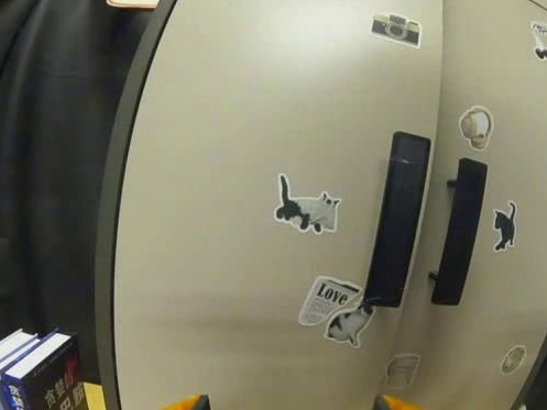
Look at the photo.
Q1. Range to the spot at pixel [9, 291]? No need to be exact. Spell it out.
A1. Fifty-two centimetres

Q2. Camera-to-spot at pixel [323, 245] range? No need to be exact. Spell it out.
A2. Twenty-six centimetres

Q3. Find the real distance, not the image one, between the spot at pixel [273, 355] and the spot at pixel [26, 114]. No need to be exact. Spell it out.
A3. Sixty-five centimetres

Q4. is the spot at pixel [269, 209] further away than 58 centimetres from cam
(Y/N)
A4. N

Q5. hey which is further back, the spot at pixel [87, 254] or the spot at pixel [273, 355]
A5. The spot at pixel [87, 254]

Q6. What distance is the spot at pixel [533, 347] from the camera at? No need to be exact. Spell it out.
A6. Thirty-one centimetres

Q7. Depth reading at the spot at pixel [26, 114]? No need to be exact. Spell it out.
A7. Fifty-four centimetres

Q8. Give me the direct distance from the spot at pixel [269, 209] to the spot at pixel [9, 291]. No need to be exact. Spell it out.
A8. Sixty centimetres

